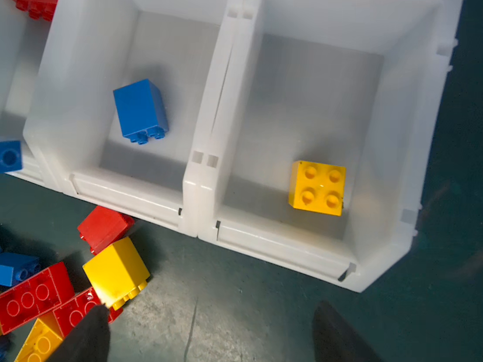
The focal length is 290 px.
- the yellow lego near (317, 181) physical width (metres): 0.036
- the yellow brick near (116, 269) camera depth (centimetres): 23.7
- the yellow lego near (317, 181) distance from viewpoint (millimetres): 206
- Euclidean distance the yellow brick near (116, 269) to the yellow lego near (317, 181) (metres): 0.168
